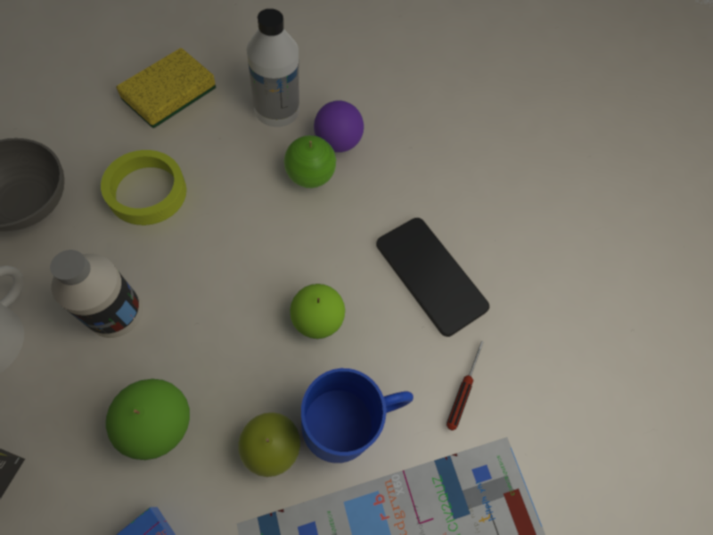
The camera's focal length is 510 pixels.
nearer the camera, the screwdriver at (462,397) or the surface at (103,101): screwdriver at (462,397)
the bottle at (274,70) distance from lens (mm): 618
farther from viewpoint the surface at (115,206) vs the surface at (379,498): surface at (115,206)
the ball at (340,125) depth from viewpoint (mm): 646
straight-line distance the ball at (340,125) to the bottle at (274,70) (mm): 102
